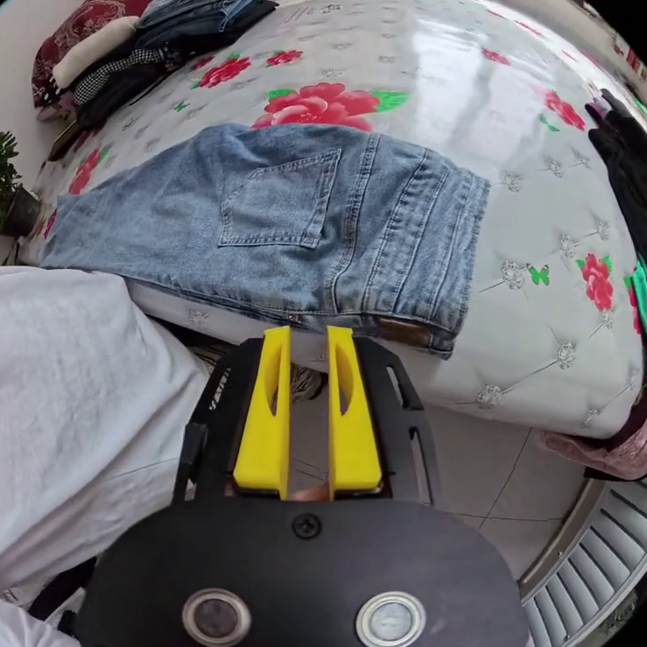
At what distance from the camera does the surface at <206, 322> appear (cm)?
33.4 centimeters
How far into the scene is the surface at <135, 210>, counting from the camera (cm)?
39.4 centimeters
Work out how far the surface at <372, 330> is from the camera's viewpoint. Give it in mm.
253 millimeters
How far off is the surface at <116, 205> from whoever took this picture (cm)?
41.3 centimeters
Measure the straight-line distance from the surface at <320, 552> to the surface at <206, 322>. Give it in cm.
34.7 centimeters
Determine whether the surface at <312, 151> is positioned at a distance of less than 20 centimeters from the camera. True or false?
False
